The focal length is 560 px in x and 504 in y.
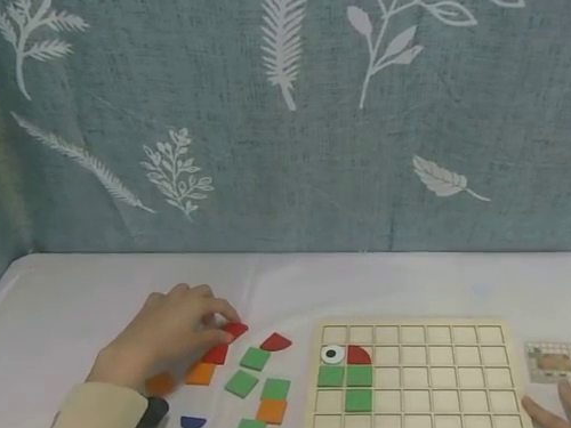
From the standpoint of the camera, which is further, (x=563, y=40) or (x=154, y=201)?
(x=154, y=201)

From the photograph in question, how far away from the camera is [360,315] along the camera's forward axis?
2.128 ft

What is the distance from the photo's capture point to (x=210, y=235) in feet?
2.373

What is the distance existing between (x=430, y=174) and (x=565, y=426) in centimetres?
31.5

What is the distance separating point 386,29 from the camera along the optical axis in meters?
0.503

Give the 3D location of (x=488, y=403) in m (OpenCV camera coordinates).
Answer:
(0.203, 0.212, 0.547)

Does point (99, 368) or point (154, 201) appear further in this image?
point (154, 201)

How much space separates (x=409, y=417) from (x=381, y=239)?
249 millimetres

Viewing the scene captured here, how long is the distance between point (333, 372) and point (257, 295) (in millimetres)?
151

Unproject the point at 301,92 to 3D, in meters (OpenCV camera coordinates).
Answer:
(0.015, -0.130, 0.547)

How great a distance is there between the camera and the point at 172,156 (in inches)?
24.91

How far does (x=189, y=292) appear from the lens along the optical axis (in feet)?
2.076

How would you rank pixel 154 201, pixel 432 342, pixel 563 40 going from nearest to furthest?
pixel 563 40
pixel 432 342
pixel 154 201

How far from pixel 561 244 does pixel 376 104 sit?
337mm

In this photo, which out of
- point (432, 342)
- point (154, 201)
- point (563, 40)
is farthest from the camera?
point (154, 201)

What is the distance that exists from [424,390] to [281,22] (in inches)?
16.49

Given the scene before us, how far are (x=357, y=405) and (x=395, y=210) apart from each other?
254 mm

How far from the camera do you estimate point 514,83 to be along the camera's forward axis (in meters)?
0.524

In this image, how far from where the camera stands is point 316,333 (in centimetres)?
63.6

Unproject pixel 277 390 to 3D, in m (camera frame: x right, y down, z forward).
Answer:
(-0.006, 0.199, 0.589)

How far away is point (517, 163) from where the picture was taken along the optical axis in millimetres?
593

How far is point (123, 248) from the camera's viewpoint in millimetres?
772

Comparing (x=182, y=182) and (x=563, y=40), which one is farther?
(x=182, y=182)
